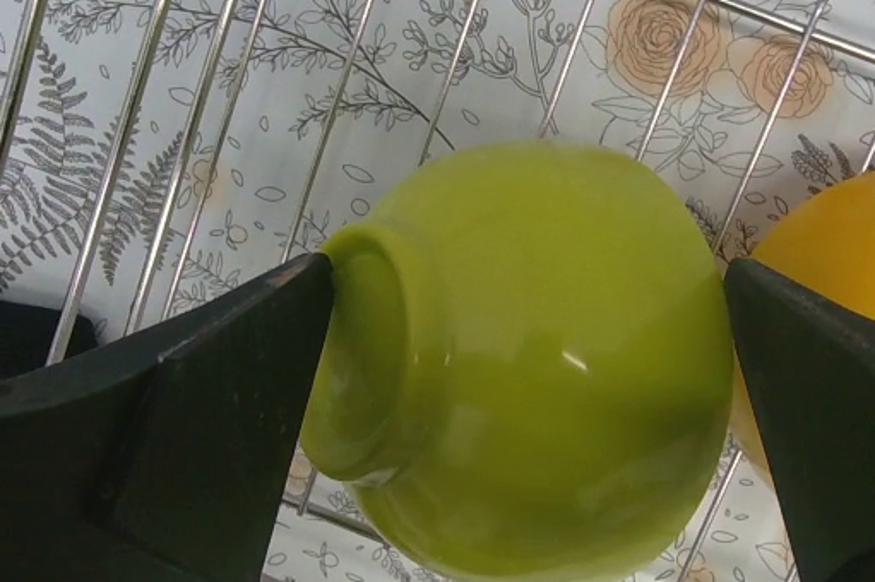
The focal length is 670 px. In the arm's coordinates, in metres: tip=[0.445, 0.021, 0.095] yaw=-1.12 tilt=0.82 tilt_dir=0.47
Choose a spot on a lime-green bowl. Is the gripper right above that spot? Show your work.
Lime-green bowl: pixel (519, 408)
Where the gripper would land: (528, 273)
Offset right in the image ≈ 0.000 m
Offset up in the image ≈ -0.018 m
Image right, in the arm's axes = (cos(yaw), sin(yaw)) = (cos(-1.12), sin(-1.12)) = (0.436, -0.900)
Image up, in the arm's axes = (-sin(yaw), cos(yaw)) = (0.900, 0.436)
Move = offset right · image right + offset up · image up = 0.000 · (0.436, -0.900) + (-0.018) · (0.900, 0.436) = (-0.016, -0.008) m
Target = tip + move = (0.445, 0.021) + (-0.016, -0.008) = (0.429, 0.013) m
Length of the move = √((-0.016)² + (-0.008)²) = 0.018 m
Lined up (within 0.02 m)? 0.018 < 0.02, so yes
